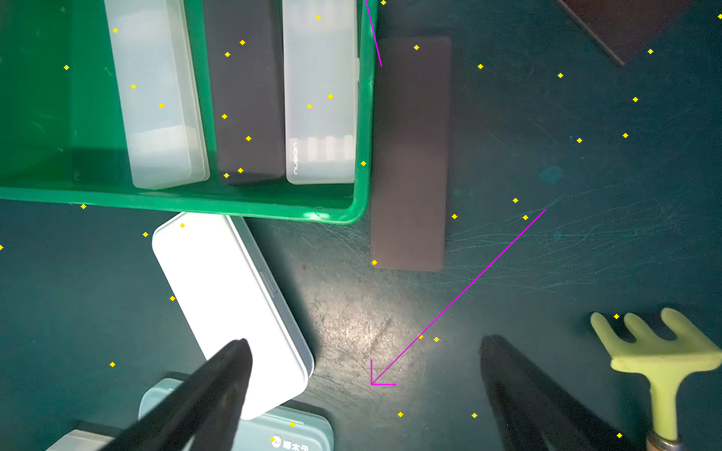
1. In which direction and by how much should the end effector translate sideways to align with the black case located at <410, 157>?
Right 0.042 m.
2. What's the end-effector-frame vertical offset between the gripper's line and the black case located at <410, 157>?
Up 0.030 m.
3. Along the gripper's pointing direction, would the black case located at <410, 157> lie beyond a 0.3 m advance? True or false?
False.
